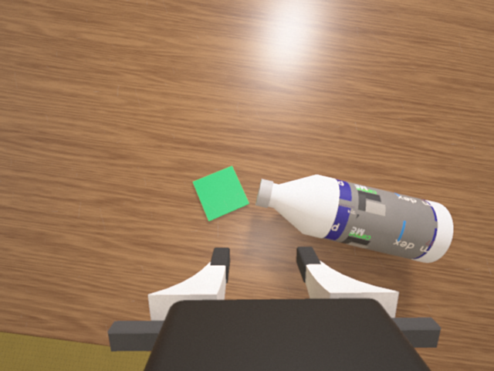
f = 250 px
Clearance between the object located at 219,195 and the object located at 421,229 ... 17 mm
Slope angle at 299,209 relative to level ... 43 deg
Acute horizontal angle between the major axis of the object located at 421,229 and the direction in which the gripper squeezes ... 13 deg
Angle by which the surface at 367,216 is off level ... 13 deg
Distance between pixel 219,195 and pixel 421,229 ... 213 mm
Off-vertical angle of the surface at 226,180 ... 90 deg
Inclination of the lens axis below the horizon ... 74 deg
